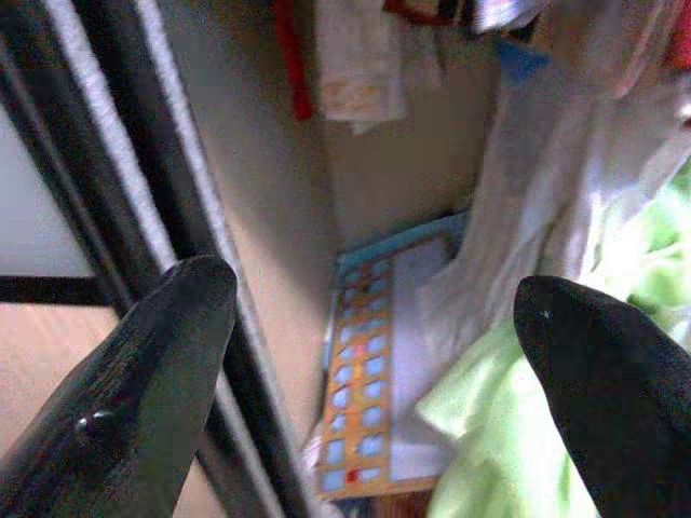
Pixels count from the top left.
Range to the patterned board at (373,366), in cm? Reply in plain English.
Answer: The camera is separated from the patterned board at (373,366) by 61.6 centimeters.
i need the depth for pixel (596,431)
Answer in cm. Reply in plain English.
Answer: In this image, the depth of pixel (596,431) is roughly 7.3 centimeters.
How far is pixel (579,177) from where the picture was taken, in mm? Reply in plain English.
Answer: Measured from the camera, pixel (579,177) is 298 millimeters away.
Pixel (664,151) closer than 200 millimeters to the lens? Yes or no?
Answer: No.
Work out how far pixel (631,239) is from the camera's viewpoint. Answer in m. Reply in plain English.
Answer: The camera is separated from pixel (631,239) by 0.285 meters.
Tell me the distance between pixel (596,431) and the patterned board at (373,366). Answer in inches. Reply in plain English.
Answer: The direct distance between pixel (596,431) and the patterned board at (373,366) works out to 21.9 inches.
